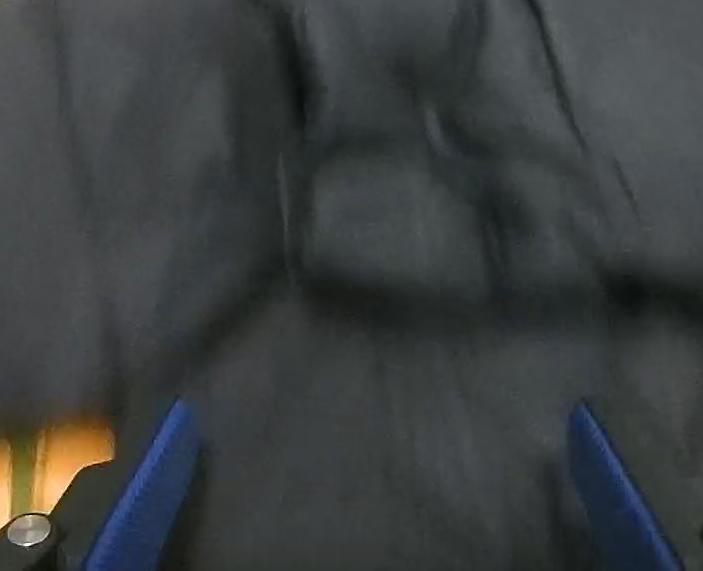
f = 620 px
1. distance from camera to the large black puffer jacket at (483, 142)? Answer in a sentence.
The large black puffer jacket at (483, 142) has a depth from the camera of 17.7 cm.
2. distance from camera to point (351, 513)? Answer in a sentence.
Point (351, 513) has a depth from the camera of 12.7 cm.
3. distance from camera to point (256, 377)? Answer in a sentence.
Point (256, 377) has a depth from the camera of 14.2 cm.
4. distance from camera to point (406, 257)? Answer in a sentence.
Point (406, 257) has a depth from the camera of 15.9 cm.
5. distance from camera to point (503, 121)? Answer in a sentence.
Point (503, 121) has a depth from the camera of 17.9 cm.
